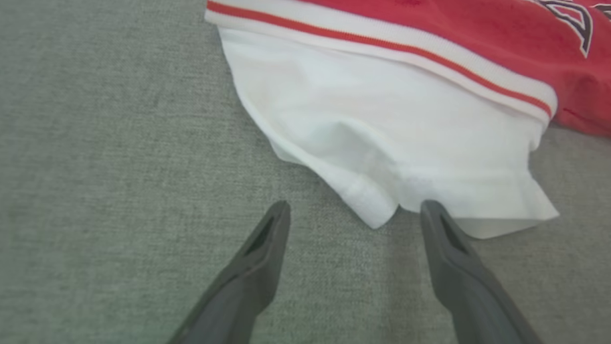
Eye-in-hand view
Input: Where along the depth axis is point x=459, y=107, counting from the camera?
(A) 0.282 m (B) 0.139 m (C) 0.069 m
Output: (B)
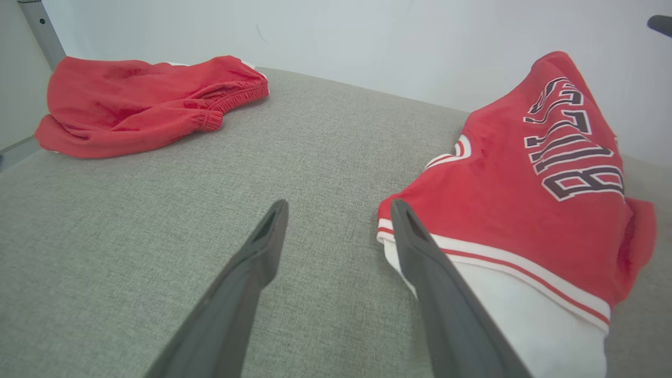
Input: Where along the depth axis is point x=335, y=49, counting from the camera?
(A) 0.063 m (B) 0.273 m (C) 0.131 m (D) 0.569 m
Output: (D)
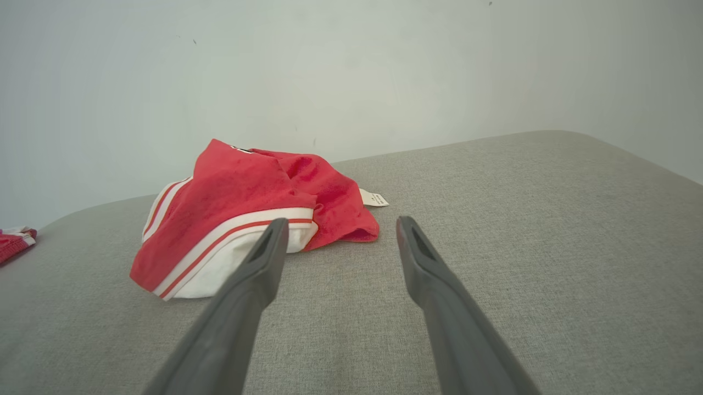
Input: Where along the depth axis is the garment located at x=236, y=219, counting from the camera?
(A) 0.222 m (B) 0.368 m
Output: (A)
